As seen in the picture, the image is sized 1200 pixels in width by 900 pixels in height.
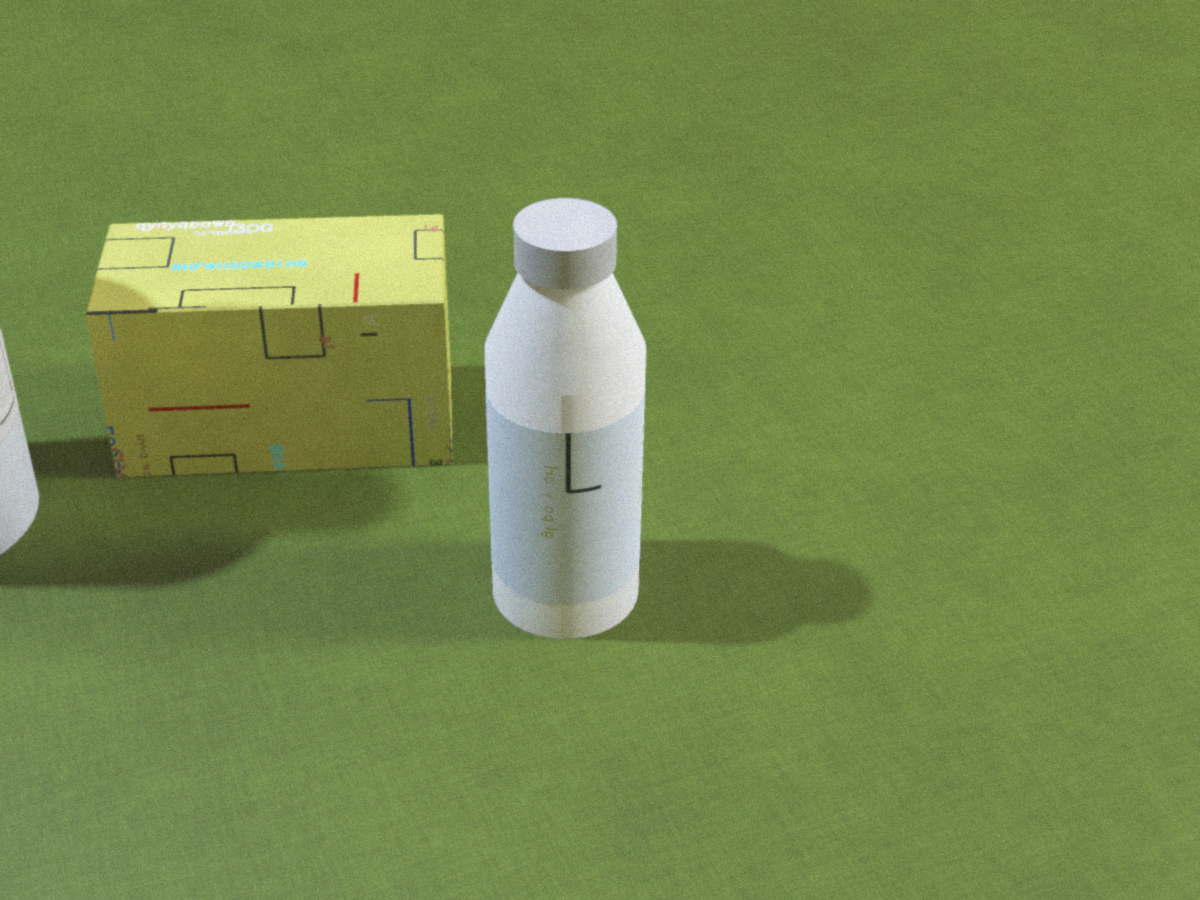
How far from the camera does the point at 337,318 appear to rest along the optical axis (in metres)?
0.614

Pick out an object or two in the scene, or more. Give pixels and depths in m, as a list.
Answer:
- bottle [565,428]: 0.532 m

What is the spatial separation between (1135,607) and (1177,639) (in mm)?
18

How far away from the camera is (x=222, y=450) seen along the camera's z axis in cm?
64.4

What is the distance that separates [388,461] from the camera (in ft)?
2.143

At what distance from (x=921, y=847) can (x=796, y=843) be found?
0.036 m

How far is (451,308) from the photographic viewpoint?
0.741 metres

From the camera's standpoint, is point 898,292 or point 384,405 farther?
point 898,292

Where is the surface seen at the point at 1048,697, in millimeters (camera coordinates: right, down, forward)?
(142, 79, 565)

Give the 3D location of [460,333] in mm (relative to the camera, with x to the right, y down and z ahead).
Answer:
(-57, -47, 726)

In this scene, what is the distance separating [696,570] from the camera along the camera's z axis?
612 mm

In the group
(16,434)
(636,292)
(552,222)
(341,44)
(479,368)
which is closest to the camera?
(552,222)

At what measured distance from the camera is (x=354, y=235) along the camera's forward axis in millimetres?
647

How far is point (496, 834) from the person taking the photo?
519 millimetres

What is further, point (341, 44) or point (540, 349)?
point (341, 44)

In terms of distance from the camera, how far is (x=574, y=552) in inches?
22.11

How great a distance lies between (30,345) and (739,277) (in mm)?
294

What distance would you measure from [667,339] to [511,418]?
198 mm
